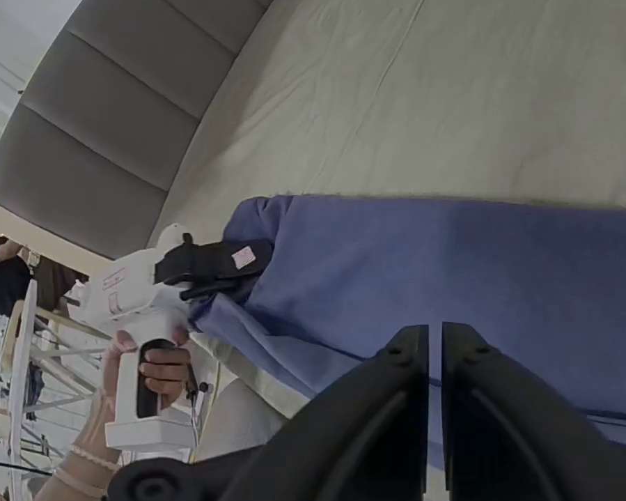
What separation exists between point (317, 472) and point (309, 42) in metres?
0.59

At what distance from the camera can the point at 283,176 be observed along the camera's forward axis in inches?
17.73

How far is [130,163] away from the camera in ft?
2.36

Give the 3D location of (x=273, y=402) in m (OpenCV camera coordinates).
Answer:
(-0.042, 0.138, 0.353)

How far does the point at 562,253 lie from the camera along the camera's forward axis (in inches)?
7.47

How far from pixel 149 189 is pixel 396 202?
602mm

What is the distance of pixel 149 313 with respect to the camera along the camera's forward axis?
1.208ft

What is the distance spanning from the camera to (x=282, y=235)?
38.2cm

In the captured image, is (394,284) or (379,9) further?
(379,9)

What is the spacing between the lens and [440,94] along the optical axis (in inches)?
12.12

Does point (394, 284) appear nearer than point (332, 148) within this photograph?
Yes

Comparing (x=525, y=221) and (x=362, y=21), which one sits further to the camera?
(x=362, y=21)

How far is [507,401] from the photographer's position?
7.1 cm

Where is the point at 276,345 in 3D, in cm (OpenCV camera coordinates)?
(-3.2, 7.7, 32.4)

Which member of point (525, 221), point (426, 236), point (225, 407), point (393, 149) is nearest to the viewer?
point (525, 221)

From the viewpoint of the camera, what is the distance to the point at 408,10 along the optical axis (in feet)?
1.26

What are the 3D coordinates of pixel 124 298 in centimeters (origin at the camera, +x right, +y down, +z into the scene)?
(-18.0, 5.1, 36.1)

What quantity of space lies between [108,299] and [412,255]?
29.5cm

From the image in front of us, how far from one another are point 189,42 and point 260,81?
254 millimetres

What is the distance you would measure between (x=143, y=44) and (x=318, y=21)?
0.38m

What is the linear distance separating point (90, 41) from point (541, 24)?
2.475 ft

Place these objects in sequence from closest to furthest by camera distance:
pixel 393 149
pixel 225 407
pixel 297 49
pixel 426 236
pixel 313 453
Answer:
pixel 313 453 → pixel 426 236 → pixel 393 149 → pixel 225 407 → pixel 297 49

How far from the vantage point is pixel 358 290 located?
0.968 ft
